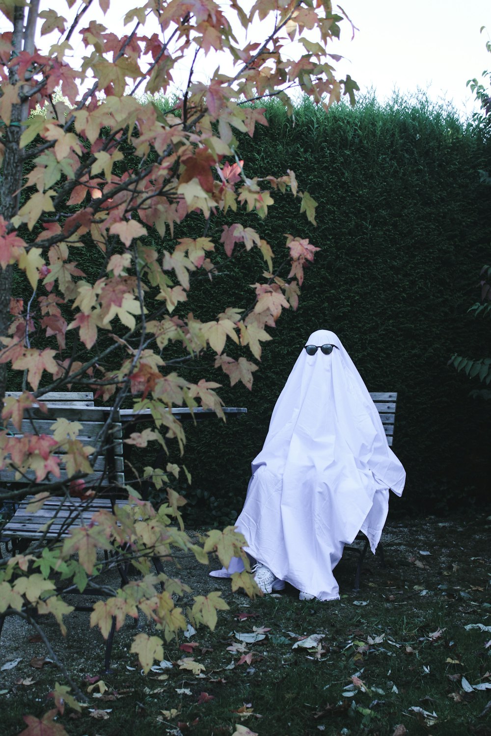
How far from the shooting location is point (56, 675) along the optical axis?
277cm

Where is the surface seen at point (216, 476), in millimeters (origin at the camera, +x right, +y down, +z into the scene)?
(-251, 928, 5520)

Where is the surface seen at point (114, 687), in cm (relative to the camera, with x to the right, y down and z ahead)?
(-54, 132, 265)

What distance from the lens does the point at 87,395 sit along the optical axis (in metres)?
5.04

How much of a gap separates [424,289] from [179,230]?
2198 millimetres

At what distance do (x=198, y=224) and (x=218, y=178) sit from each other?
1.38ft

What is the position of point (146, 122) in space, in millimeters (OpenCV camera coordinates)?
(-251, -621, 1626)

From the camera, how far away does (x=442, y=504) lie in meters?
5.88

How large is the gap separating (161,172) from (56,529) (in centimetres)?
195

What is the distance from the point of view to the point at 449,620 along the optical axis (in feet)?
11.2

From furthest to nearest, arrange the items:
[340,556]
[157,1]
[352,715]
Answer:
[340,556] > [352,715] > [157,1]

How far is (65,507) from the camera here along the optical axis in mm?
3014

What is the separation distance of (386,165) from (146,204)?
396 centimetres

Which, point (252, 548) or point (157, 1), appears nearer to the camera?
point (157, 1)

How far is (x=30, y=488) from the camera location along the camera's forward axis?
1815mm

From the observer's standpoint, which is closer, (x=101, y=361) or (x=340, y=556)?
(x=340, y=556)

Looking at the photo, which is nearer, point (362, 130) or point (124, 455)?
point (124, 455)

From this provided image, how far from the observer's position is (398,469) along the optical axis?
4.26 m

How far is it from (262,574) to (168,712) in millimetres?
1443

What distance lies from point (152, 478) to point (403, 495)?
13.7 ft

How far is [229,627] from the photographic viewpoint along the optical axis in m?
3.34

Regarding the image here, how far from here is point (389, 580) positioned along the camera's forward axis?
4.16 m

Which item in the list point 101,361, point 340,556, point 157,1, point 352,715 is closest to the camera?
point 157,1
